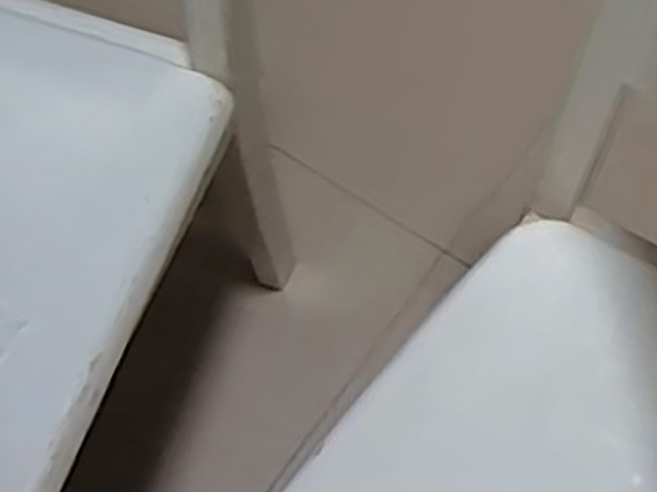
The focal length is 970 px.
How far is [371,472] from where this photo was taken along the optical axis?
1.698 ft

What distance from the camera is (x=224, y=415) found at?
1.073 m

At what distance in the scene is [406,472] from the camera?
519 millimetres

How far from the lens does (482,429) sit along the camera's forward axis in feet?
1.728

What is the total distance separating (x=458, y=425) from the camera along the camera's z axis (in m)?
0.527

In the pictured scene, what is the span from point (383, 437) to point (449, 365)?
53 millimetres

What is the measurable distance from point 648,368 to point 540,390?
6.3cm

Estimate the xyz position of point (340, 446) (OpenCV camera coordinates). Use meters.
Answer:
(0.008, 0.104, 0.521)

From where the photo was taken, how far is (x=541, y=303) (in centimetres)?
55.3

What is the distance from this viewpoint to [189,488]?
104.9 centimetres

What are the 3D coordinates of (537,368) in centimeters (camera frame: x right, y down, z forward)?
(11.7, 6.8, 53.8)

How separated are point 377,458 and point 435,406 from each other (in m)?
0.041

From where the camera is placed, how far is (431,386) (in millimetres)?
530

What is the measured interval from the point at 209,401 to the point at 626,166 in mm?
582

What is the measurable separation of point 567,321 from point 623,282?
0.046 m

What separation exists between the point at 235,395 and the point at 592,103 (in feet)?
2.120

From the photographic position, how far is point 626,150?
61.6 cm

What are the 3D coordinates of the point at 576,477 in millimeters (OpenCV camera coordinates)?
(133, 122, 518)
